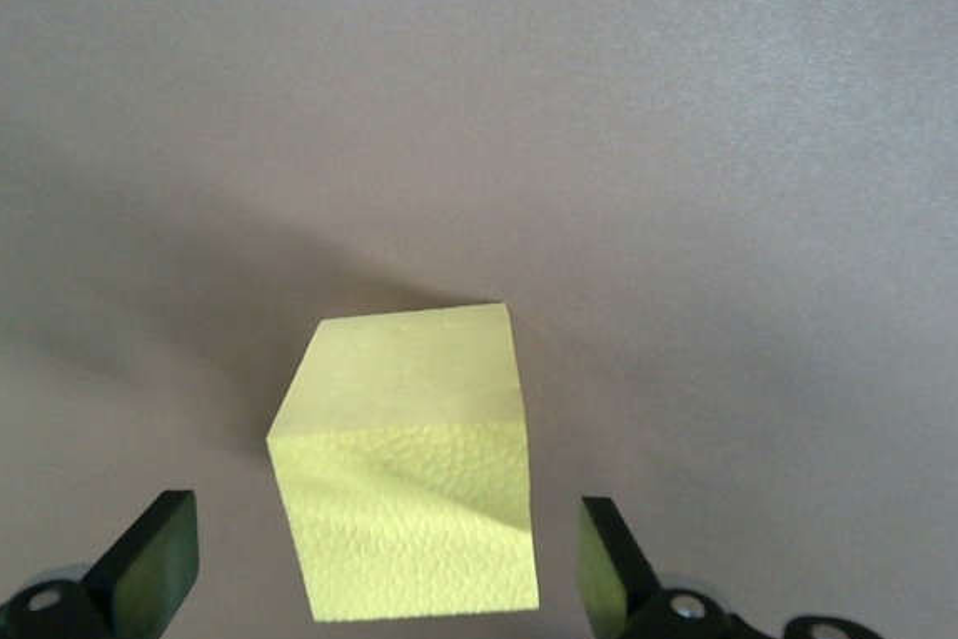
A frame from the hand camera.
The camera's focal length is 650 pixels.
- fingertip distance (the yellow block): 1.3 in.
